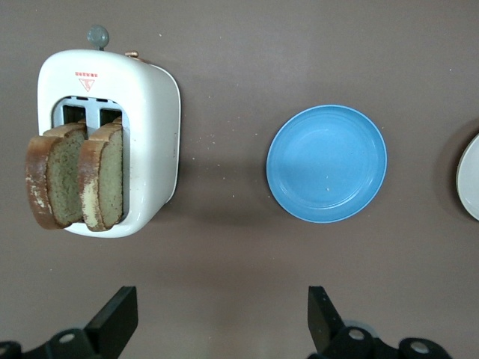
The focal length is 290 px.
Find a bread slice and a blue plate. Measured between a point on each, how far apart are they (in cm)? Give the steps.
Bread slice: at (52, 152), depth ≈ 27.3 cm
Blue plate: at (326, 164), depth ≈ 49.4 cm
Offset in the image plane ≈ 32.4 cm
Depth offset = 49.4 - 27.3 = 22.1 cm
Total distance = √(offset in the image plane² + depth offset²) = √(32.4² + 22.1²) = 39.2 cm
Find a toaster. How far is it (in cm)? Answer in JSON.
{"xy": [97, 86], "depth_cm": 31.2}
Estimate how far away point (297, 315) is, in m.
0.58
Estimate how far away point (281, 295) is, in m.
0.56
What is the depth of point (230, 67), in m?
0.46
